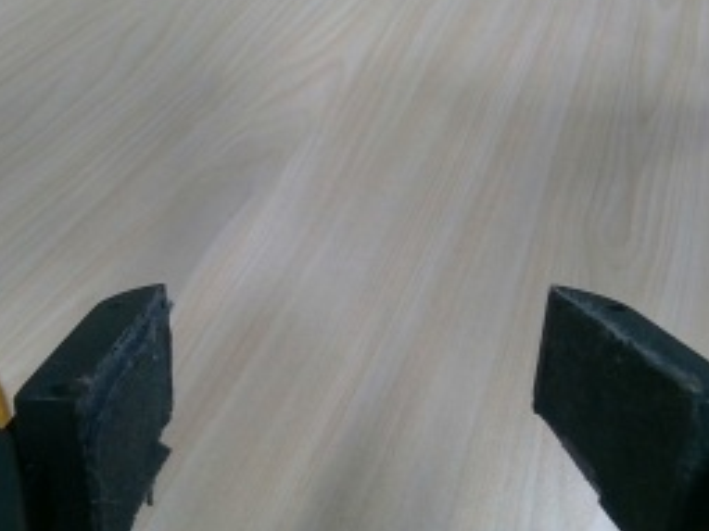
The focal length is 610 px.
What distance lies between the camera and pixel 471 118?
33.3cm

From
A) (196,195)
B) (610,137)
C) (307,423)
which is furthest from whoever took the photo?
(610,137)

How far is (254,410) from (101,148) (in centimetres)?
16.9

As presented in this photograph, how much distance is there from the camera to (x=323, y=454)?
0.643ft

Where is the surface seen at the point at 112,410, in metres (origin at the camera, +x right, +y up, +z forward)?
(-0.030, -0.018, 0.072)

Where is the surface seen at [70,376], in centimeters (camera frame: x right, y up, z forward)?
(-3.3, -1.3, 6.8)

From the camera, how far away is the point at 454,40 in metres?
0.391

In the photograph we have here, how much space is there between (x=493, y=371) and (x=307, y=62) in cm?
22.6

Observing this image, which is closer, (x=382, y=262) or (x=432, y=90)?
(x=382, y=262)

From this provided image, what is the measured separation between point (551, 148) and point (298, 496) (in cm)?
22.0

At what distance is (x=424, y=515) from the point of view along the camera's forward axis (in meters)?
0.185

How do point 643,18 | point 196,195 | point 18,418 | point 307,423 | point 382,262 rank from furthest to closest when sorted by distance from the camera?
point 643,18 → point 196,195 → point 382,262 → point 307,423 → point 18,418

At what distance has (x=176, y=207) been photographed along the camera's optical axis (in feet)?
0.887

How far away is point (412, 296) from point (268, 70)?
0.183 m

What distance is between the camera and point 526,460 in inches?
7.89

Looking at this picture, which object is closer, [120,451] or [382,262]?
[120,451]

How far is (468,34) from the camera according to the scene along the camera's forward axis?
1.303 feet

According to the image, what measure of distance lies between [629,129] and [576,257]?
0.109 metres

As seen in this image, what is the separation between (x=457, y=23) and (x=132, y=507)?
39.1 centimetres

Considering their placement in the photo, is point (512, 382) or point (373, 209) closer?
point (512, 382)

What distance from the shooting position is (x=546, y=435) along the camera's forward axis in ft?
0.679

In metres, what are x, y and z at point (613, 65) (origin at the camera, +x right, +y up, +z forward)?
(0.154, 0.119, 0.379)

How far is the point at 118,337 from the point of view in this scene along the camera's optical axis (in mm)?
79
